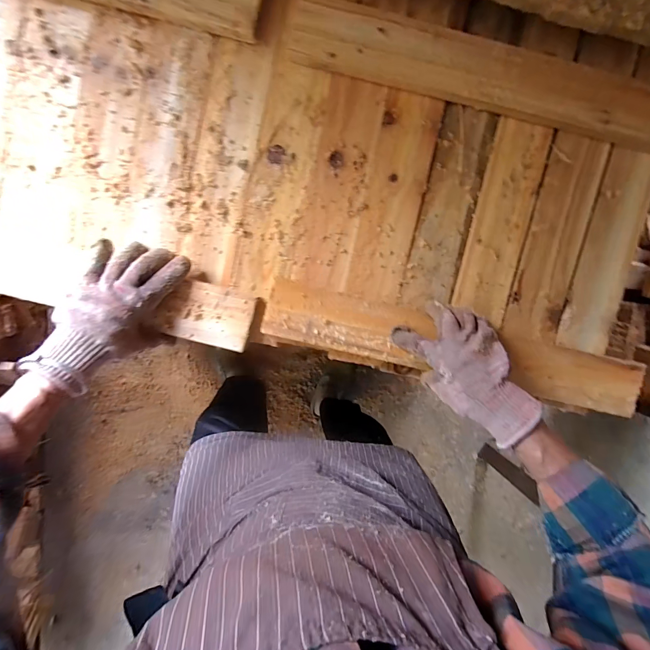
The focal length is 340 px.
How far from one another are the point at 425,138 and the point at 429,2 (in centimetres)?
16.2

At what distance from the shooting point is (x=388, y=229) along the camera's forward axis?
426mm

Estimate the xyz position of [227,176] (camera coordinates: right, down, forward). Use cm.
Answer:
(-12.0, -18.8, 41.6)

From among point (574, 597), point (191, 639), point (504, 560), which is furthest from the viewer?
point (504, 560)

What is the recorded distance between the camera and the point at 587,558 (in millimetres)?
311

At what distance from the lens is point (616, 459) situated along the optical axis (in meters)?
1.20

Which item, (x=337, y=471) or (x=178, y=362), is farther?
(x=178, y=362)

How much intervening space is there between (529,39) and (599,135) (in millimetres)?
153

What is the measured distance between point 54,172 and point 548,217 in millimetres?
629

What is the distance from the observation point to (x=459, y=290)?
442mm

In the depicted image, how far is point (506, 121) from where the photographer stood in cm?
40.8

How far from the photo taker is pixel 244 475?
0.52 meters

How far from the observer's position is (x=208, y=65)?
1.293 ft

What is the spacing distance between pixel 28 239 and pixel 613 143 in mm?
753

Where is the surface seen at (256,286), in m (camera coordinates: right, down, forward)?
(-0.086, -0.053, 0.436)

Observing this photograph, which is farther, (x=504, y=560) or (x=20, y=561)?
(x=504, y=560)

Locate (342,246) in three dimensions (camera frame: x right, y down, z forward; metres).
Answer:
(0.024, -0.104, 0.430)

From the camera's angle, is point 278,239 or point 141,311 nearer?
point 141,311

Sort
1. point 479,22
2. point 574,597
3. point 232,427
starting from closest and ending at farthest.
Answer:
point 574,597 → point 479,22 → point 232,427

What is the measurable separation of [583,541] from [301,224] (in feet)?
1.42

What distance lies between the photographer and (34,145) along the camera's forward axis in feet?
1.34

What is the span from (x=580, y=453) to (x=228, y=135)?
1.45m

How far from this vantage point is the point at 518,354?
0.46 m
